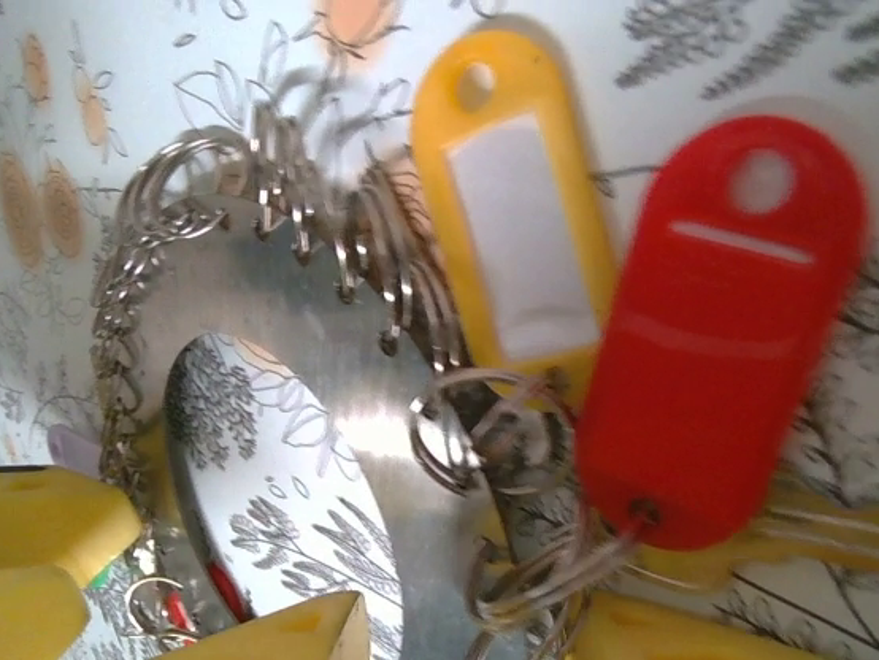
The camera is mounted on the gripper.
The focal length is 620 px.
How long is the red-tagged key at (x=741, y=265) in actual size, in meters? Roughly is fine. 0.04m
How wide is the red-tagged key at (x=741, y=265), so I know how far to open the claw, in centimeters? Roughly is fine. 2cm
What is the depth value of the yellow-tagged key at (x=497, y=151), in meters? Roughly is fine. 0.08m
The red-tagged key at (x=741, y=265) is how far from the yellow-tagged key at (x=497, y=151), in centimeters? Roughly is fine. 4cm
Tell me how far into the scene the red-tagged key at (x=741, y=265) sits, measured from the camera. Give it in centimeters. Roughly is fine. 6cm
